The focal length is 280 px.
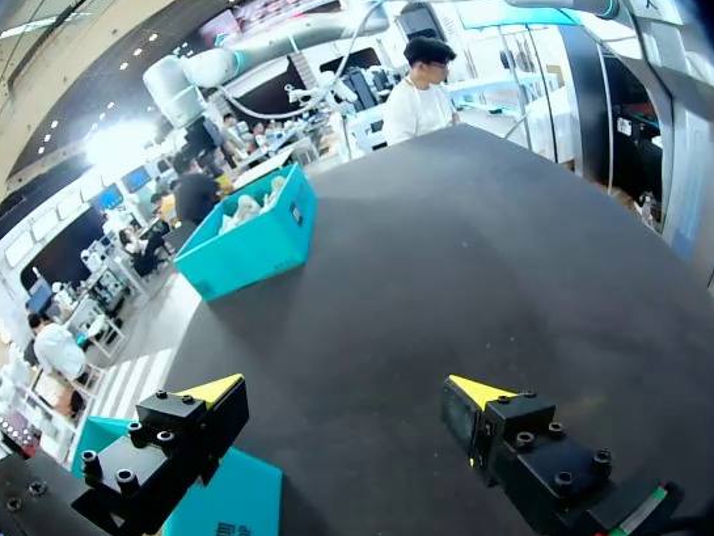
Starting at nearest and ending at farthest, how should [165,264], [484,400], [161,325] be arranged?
[484,400], [161,325], [165,264]

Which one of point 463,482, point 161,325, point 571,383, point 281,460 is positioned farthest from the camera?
point 161,325

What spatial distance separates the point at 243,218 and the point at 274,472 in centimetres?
62.5

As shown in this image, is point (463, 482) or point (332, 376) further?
point (332, 376)

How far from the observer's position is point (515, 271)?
346 millimetres

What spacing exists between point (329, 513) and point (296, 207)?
603 mm

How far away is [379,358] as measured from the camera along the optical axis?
332 millimetres

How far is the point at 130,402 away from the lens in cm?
163.2

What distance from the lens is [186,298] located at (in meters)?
2.736

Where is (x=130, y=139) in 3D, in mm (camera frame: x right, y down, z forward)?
(-5038, -2953, 4152)

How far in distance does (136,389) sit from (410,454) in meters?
2.706

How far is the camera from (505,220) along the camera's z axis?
0.436 m

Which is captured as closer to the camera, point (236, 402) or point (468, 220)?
point (236, 402)

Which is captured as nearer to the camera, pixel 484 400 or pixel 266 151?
pixel 484 400

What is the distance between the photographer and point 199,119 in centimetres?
51.4

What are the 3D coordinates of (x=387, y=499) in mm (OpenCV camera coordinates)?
(31, 218, 193)

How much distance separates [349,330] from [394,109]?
3.888 ft

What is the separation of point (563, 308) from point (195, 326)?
0.698 metres

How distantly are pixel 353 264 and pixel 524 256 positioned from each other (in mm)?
298

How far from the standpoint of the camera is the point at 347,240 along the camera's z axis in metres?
0.583

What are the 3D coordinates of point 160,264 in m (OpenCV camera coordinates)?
(-3.777, -0.101, 4.377)

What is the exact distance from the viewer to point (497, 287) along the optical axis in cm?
34.1

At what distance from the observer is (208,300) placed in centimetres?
62.4
